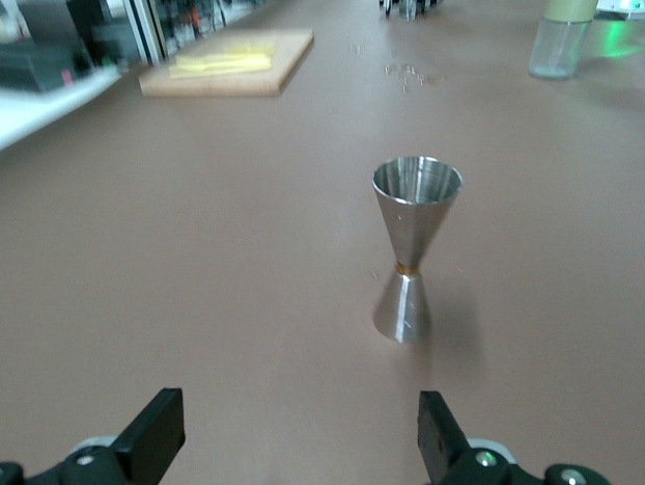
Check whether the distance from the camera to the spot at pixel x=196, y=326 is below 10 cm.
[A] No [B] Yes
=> A
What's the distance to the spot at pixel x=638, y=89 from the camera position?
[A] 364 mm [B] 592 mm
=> B
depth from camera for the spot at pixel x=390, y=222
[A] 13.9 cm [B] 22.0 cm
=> B
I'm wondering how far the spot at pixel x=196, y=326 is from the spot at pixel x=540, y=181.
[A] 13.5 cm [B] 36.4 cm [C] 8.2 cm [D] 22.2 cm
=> B
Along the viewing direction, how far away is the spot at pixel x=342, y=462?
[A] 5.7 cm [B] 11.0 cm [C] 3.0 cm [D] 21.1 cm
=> D
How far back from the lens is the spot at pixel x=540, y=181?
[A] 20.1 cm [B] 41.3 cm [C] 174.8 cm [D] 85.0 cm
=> B
